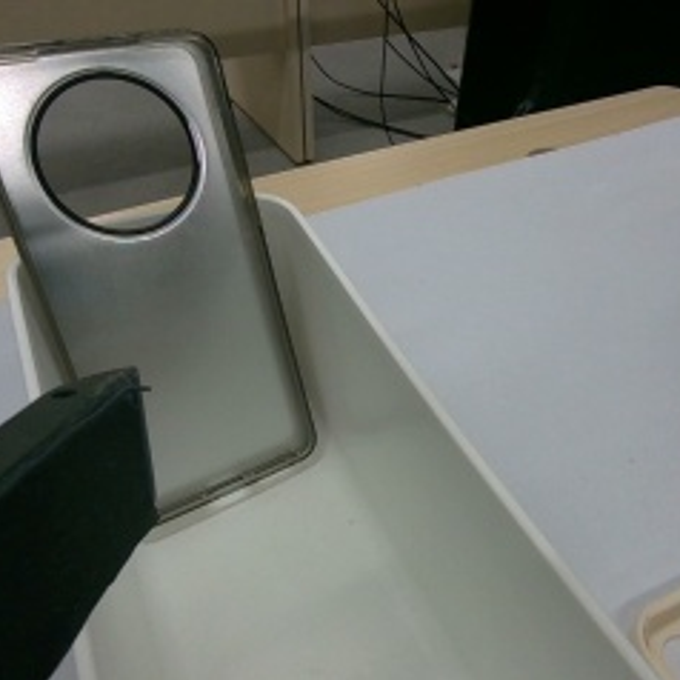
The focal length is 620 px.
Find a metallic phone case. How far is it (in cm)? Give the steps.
Location: (155, 292)
Opposite edges: (75, 40), (243, 483)
Span in the image = √((243 − 75)² + (483 − 40)²) = 474 px
Actual span ≈ 16.5 cm
Depth = focal length × actual span ÷ span in the image = 620 × 16.5 ÷ 474 = 21.6 cm
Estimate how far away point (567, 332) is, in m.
0.329
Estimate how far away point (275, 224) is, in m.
0.232
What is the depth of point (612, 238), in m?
0.401
